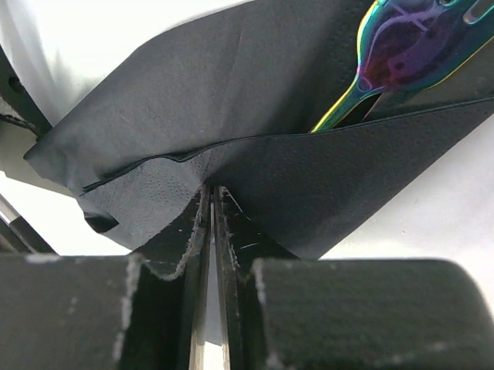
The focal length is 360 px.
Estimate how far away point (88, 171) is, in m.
0.183
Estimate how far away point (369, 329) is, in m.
0.030
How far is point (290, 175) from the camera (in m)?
0.122
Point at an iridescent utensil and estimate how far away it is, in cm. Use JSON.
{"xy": [415, 37], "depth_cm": 8.3}
